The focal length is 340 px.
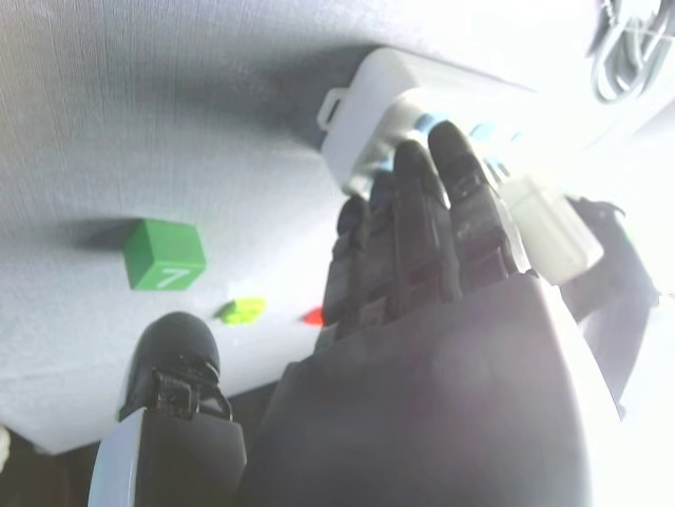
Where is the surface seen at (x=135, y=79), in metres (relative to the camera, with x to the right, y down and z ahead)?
(-0.080, -0.066, 0.122)

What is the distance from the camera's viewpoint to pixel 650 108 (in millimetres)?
319

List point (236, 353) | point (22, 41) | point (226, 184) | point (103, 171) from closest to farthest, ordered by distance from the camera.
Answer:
point (22, 41) → point (103, 171) → point (226, 184) → point (236, 353)

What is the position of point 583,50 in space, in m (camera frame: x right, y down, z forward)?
(0.142, -0.133, 0.211)

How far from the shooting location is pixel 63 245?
172mm

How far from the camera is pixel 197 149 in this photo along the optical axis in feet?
0.519

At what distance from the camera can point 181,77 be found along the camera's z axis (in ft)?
0.421

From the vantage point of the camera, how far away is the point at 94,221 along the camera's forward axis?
0.167m

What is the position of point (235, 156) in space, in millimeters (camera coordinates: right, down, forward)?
(-61, -53, 171)

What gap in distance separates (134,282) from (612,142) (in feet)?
1.446

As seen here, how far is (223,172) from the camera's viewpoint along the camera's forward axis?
17.6cm

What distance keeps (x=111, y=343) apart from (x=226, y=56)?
0.853ft

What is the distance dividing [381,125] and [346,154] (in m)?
0.024

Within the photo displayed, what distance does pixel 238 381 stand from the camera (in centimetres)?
54.7

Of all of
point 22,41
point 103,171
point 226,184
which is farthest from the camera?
point 226,184

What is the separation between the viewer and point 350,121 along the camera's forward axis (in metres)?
0.161

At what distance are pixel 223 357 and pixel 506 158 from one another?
1.229 feet

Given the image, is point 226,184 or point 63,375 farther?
point 63,375

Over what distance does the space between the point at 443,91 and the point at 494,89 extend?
55 mm

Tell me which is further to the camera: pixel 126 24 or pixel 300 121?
pixel 300 121

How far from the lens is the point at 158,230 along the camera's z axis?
0.181 meters

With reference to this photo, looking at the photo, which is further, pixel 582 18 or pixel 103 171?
pixel 582 18
